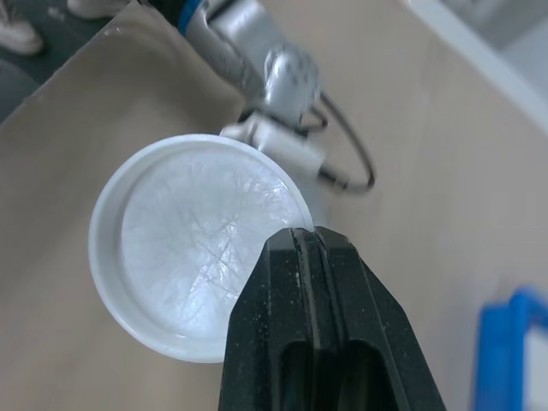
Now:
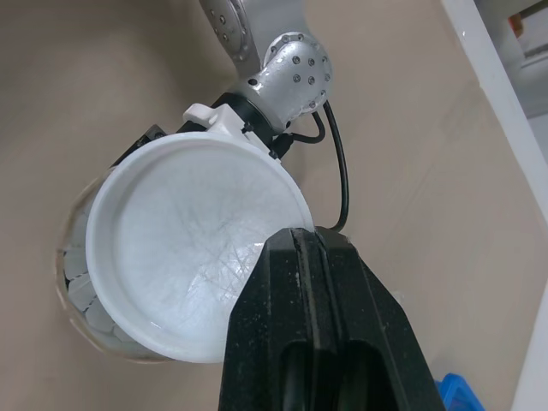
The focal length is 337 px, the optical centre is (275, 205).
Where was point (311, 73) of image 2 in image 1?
[303, 73]
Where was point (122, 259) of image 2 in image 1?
moved
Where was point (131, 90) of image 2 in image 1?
hidden
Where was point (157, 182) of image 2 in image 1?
moved
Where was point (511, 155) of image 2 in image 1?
[493, 89]
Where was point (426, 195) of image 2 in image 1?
[431, 147]
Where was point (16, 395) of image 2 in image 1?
out of view
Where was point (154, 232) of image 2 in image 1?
moved
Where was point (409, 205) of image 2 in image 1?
[419, 160]
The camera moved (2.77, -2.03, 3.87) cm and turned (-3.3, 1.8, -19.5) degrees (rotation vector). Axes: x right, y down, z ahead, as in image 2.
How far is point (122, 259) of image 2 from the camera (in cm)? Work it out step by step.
Match in image 1: it moved, so can't triangulate
Depth: about 9.8 cm
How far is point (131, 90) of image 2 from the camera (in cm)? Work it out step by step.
Match in image 1: hidden, so can't triangulate
Depth: about 24.9 cm
